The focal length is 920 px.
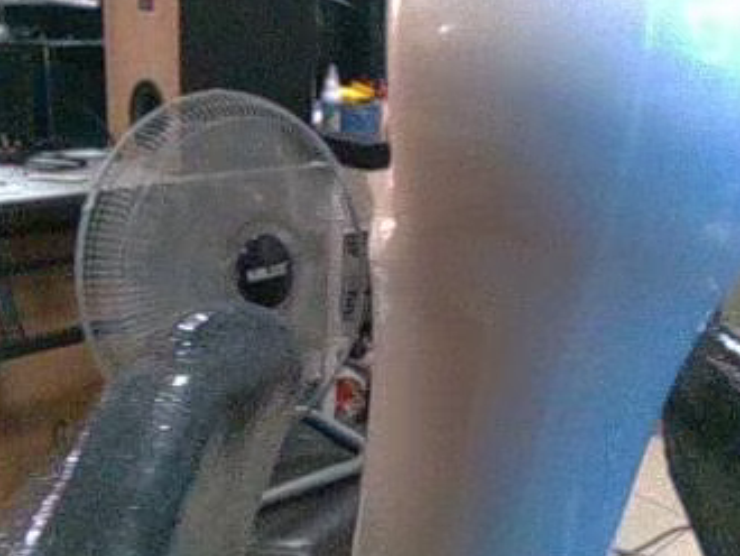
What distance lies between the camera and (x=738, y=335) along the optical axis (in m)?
0.089

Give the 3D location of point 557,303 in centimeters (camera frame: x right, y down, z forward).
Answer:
(1.5, 0.2, 7.4)

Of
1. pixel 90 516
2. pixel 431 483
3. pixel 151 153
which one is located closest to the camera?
pixel 90 516

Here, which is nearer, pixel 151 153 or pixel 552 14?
pixel 552 14

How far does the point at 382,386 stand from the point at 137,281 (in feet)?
3.291

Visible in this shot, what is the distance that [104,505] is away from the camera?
0.210ft

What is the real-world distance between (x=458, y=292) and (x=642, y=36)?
25 millimetres

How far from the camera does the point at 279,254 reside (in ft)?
3.815

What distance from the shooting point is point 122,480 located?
67 millimetres

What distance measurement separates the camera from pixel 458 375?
3.17 inches

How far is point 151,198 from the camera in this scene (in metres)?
1.065

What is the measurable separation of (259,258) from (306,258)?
0.277ft

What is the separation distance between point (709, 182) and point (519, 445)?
0.092ft

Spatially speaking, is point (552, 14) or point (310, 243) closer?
point (552, 14)

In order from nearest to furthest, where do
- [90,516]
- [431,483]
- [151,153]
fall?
[90,516], [431,483], [151,153]

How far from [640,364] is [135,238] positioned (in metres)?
1.023

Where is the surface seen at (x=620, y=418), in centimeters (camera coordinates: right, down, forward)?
(2.2, 1.2, 7.9)

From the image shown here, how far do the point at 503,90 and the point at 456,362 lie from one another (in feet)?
0.079

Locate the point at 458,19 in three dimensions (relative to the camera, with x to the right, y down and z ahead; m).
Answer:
(0.007, -0.020, 0.071)

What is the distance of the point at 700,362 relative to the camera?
0.088 m

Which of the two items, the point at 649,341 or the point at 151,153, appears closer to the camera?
the point at 649,341

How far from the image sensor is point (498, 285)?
0.246ft

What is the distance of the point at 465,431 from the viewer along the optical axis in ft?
0.272
